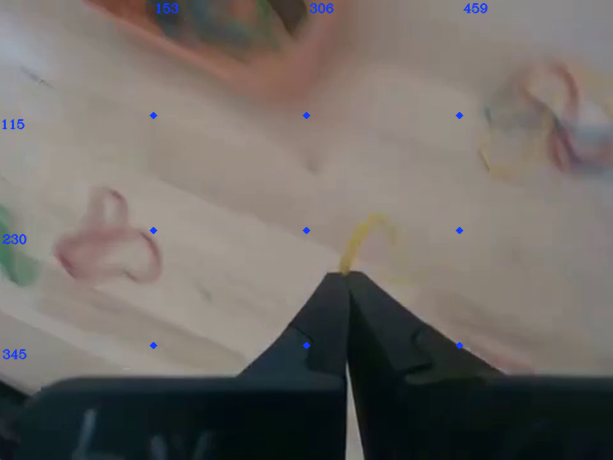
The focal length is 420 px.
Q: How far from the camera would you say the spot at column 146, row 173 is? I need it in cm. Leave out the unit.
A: 32.3
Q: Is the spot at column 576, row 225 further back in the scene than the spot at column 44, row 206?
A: nope
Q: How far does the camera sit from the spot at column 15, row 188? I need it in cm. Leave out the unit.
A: 33.4
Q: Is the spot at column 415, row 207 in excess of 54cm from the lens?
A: nope
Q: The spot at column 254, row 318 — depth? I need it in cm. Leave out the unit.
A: 29.8
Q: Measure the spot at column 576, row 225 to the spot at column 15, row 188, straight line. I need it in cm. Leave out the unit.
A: 42.5
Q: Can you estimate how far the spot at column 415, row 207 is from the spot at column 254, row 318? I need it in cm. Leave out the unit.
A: 13.9
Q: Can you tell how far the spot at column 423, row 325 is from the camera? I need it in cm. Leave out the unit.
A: 7.5
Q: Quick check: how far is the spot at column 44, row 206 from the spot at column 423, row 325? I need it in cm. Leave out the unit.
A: 34.6
